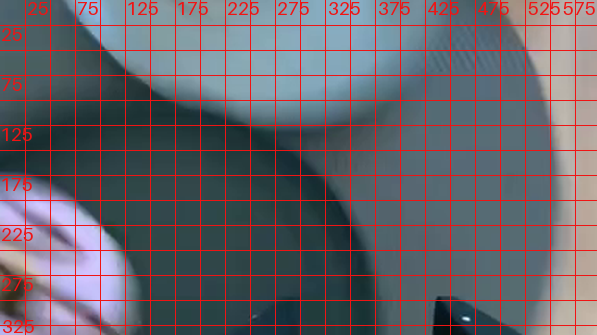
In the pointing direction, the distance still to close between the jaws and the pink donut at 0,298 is 0.066 m.
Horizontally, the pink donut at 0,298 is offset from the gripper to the left.
